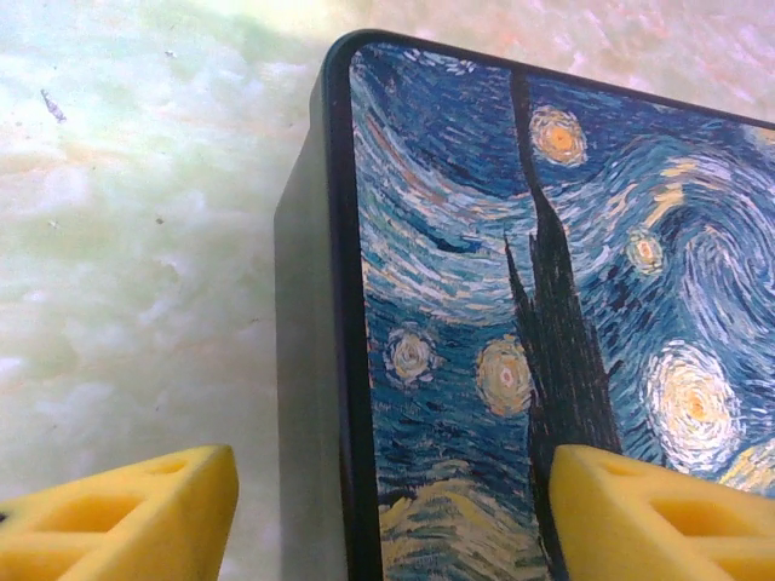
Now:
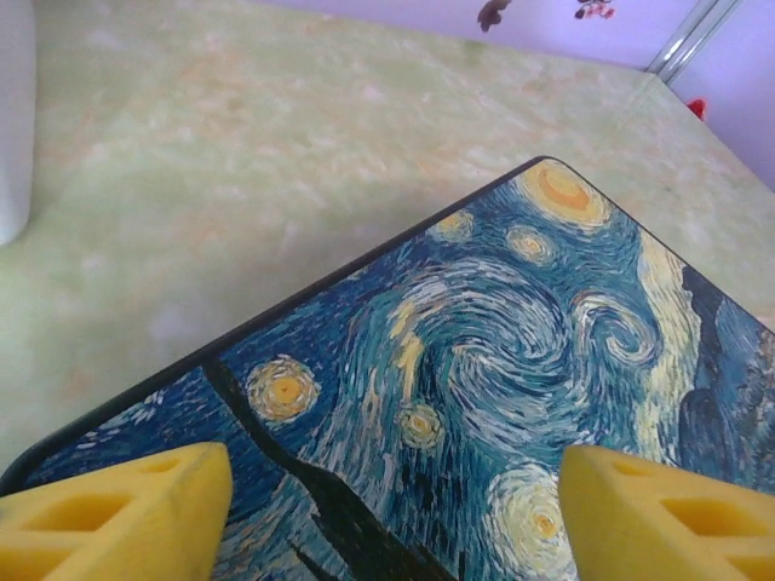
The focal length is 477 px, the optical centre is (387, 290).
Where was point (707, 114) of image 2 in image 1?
out of view
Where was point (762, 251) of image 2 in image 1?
out of view
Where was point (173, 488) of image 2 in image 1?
on the gripper
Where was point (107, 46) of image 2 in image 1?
out of view
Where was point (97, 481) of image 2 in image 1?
on the gripper
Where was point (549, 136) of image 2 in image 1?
out of view
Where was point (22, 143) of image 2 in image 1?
out of view
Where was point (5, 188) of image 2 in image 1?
out of view
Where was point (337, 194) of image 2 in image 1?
[619, 36]
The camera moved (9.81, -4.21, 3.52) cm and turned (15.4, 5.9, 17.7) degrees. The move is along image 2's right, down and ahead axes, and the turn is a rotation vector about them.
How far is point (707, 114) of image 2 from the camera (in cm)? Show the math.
In image 1: out of view, so can't triangulate
Depth by eye ≈ 64.0 cm
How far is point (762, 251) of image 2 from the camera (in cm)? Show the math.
In image 1: out of view, so can't triangulate
Depth by eye ≈ 43.8 cm
